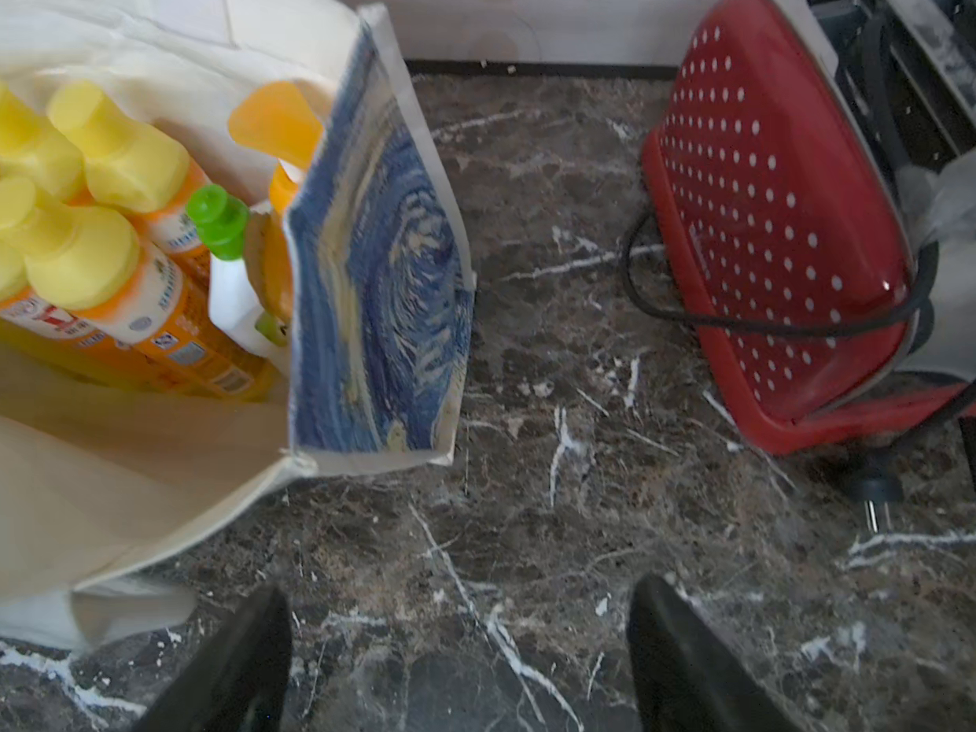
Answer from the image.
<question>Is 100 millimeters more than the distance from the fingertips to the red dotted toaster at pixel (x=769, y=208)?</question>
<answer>no</answer>
